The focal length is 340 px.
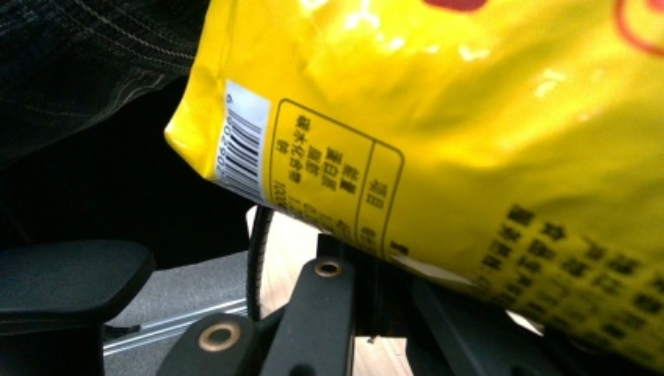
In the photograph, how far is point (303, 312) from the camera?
0.199 ft

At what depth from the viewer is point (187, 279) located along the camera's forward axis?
1.34m

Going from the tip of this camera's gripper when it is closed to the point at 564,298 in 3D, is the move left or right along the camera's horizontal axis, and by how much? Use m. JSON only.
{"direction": "right", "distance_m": 0.027}

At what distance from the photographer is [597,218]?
46 mm

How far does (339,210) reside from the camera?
6.7cm

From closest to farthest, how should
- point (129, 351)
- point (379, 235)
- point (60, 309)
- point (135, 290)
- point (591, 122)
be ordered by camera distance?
point (591, 122) → point (379, 235) → point (60, 309) → point (135, 290) → point (129, 351)

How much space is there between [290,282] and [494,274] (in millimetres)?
267

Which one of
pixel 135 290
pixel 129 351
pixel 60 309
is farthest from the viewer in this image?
pixel 129 351

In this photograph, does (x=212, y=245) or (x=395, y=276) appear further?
(x=212, y=245)

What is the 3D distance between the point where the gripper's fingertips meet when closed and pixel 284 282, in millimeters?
216

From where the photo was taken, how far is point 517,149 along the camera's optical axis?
48mm

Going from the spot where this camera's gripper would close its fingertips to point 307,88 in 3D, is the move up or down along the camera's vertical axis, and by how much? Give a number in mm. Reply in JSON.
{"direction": "up", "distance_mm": 24}

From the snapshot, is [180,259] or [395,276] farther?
[180,259]

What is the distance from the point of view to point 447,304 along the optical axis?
0.214 feet

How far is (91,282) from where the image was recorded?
269 millimetres

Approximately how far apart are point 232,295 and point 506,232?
4.306ft

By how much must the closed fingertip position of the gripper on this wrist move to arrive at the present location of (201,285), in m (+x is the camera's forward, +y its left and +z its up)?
(1.193, 0.510, -0.370)

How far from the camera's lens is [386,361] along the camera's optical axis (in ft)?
0.74

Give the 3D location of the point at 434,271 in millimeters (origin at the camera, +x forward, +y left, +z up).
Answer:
(64, -19, -16)

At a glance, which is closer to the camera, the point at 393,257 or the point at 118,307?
the point at 393,257

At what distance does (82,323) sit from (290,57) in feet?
0.94

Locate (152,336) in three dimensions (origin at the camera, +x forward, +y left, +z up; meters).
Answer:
(1.104, 0.584, -0.484)

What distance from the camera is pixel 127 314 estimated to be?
1200 millimetres

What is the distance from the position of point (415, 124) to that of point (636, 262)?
36 mm

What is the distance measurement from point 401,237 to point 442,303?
16 mm

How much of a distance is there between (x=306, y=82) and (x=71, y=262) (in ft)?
1.07

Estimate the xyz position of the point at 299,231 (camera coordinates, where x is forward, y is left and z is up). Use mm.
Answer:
(378, 35, -48)
